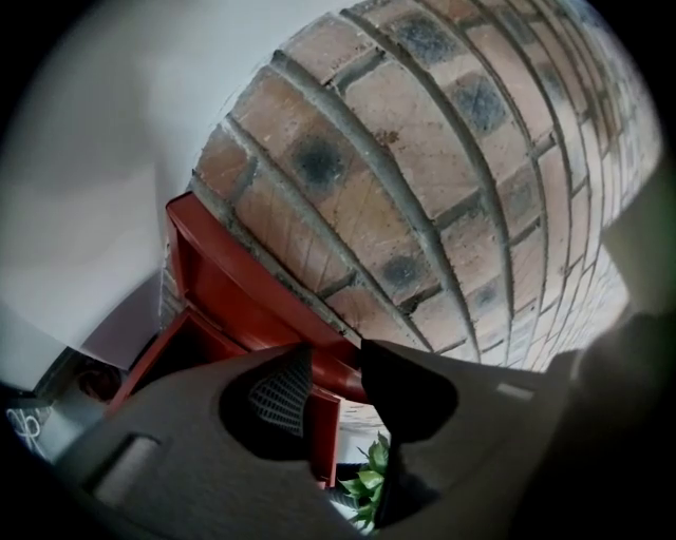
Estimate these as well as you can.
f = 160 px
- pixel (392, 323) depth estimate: 17.0 cm
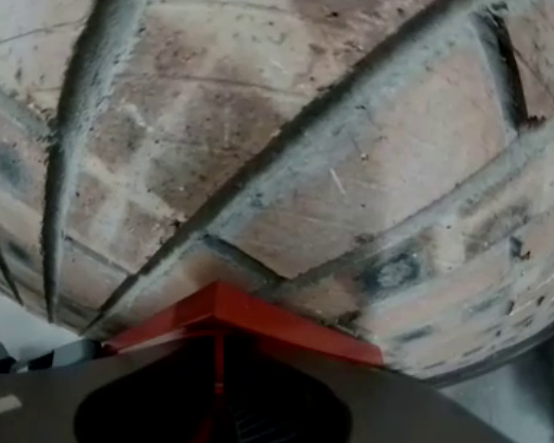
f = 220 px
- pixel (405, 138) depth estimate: 6.3 cm
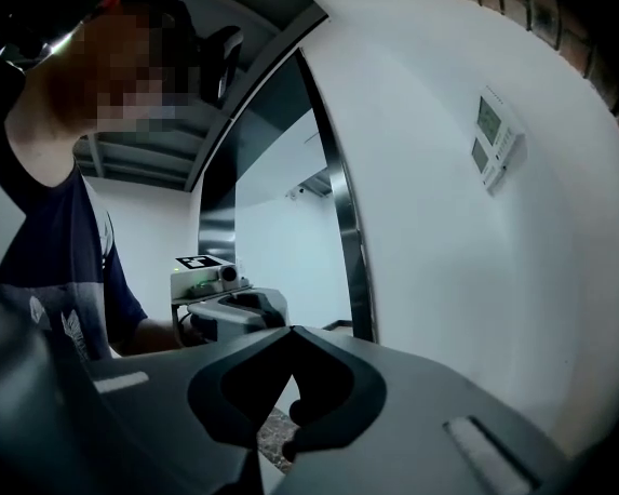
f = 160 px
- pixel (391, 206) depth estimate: 37.0 cm
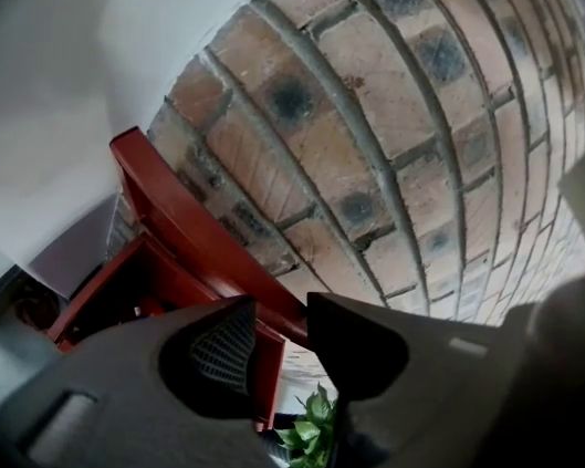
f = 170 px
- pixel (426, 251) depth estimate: 17.2 cm
